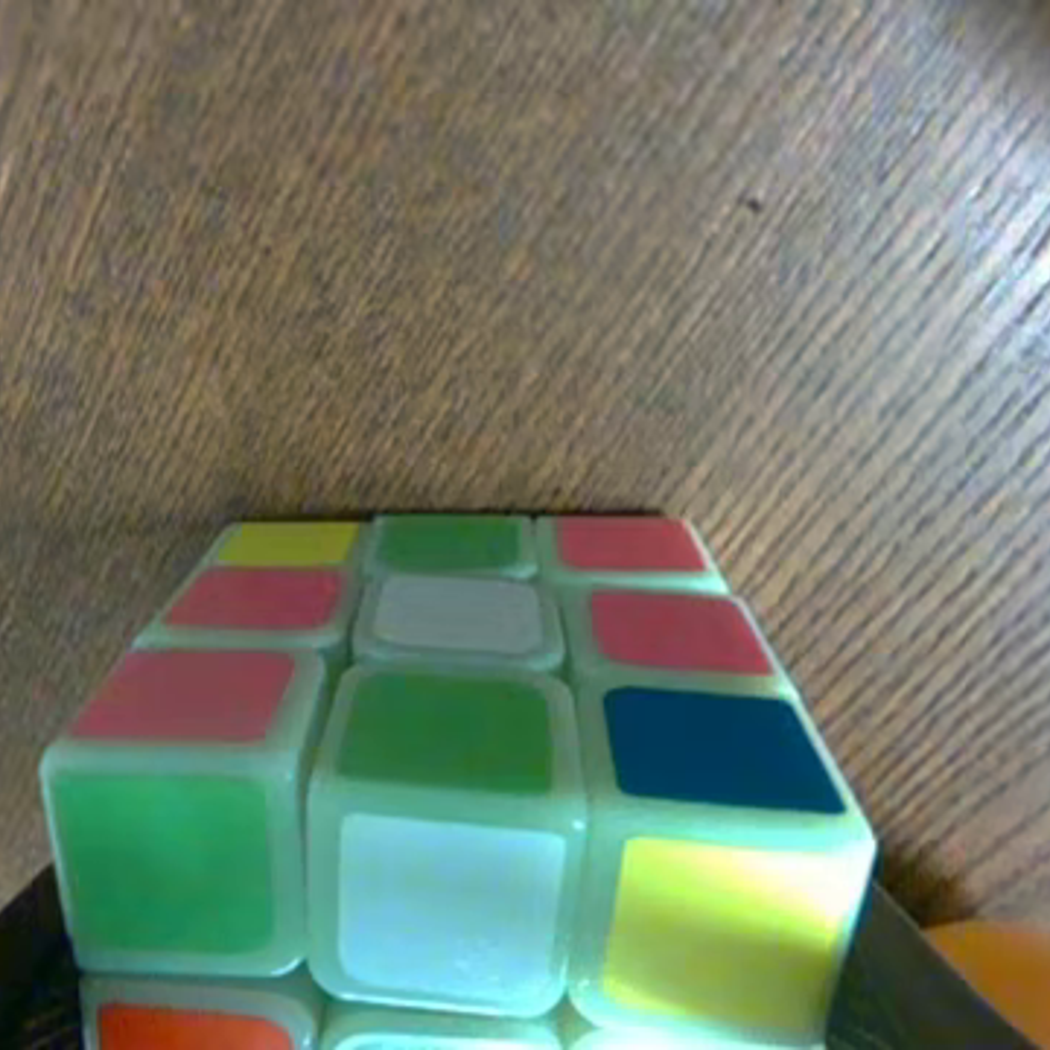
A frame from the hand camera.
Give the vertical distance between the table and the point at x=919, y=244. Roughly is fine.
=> 0 in
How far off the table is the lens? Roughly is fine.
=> 4 in
